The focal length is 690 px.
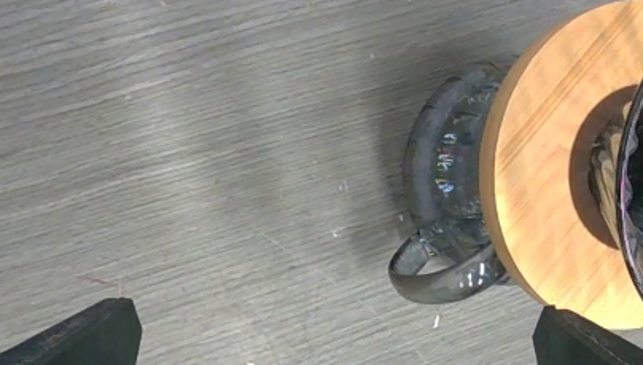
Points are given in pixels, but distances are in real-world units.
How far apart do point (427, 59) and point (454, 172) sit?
6.9 cm

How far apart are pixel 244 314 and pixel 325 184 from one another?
72mm

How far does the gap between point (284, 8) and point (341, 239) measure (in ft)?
0.360

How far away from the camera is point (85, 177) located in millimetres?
300

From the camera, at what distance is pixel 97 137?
0.301m

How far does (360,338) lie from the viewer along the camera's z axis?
13.25 inches

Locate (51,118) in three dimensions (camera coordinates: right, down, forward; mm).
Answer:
(-113, -26, 296)

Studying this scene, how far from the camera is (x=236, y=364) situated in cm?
32.1

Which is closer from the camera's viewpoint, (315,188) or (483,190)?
(483,190)

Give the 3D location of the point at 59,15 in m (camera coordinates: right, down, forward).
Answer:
(-0.108, -0.069, 0.295)

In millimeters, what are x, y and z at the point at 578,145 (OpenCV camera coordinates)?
(90, -13, 240)

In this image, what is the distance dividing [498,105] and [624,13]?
56mm

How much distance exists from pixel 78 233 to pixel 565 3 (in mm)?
262

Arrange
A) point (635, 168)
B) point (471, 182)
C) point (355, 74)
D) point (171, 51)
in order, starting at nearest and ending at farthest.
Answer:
point (635, 168) → point (471, 182) → point (171, 51) → point (355, 74)

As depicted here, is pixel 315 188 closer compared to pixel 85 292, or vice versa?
pixel 85 292

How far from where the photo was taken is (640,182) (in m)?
0.262

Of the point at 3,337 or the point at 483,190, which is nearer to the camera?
the point at 483,190

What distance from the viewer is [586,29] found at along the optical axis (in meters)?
0.238

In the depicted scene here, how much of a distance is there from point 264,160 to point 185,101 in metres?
0.044

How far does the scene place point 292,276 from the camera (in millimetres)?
326

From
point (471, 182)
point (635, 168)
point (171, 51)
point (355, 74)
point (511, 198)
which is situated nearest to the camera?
point (511, 198)

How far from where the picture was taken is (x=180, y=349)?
0.314 meters

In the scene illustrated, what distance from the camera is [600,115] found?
24.1cm
